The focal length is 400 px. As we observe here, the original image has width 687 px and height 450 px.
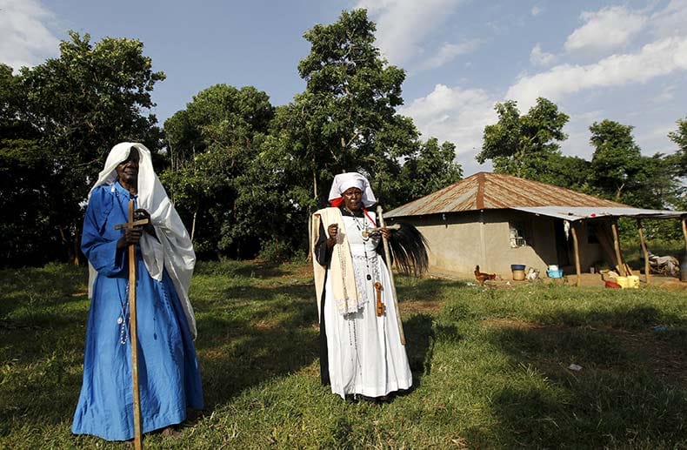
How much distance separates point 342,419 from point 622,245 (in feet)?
88.0

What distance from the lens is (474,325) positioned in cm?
601

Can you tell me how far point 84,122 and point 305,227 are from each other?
36.2 ft

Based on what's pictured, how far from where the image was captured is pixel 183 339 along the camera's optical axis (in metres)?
3.02

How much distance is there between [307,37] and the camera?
1648cm

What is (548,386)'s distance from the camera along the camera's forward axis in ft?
12.2

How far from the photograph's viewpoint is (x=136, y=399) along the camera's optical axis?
2.43 m

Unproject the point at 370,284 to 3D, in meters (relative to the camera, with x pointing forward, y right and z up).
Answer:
(3.42, 0.23, -0.51)

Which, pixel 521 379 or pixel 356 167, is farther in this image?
pixel 356 167

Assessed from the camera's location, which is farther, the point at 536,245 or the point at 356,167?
the point at 356,167

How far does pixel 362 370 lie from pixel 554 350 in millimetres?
2794

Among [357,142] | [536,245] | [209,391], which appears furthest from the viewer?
[357,142]

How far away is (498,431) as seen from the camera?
9.79ft

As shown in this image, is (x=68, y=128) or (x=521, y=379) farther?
(x=68, y=128)

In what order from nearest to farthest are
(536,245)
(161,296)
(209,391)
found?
(161,296) < (209,391) < (536,245)

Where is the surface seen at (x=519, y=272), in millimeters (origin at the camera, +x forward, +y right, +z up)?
(12531, 5520, -1499)

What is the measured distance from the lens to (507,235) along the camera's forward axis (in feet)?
43.2

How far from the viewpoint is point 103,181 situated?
285 centimetres

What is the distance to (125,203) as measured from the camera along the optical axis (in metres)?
2.89

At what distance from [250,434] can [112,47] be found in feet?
50.0

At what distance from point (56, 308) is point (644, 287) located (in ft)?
44.4

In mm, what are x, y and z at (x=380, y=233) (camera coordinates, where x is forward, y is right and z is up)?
(3477, 321, -76)

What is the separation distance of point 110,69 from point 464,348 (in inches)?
576
